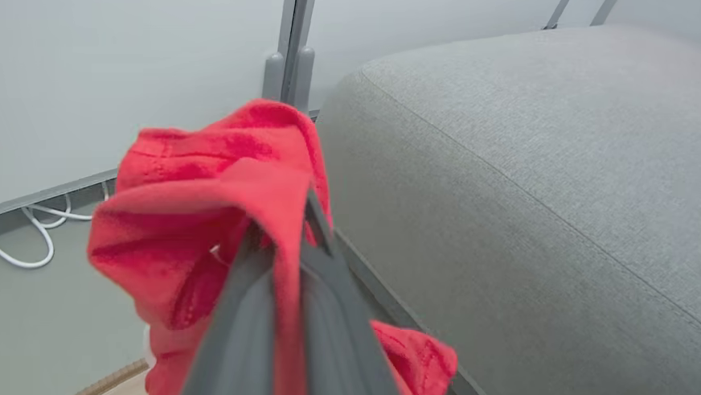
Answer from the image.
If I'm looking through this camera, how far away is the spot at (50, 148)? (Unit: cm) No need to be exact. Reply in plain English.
The distance from the camera to the spot at (50, 148) is 52 cm.
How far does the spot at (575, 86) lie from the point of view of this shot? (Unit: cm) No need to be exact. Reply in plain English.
The spot at (575, 86) is at a depth of 52 cm.
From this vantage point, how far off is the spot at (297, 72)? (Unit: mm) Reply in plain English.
The estimated depth of the spot at (297, 72) from the camera is 782 mm.
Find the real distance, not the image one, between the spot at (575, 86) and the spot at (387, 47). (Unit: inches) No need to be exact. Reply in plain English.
Measured point to point, the spot at (575, 86) and the spot at (387, 47) are 20 in apart.
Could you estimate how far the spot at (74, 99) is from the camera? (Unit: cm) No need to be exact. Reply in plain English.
In this image, the depth of the spot at (74, 99) is roughly 50 cm.
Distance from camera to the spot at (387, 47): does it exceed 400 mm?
yes
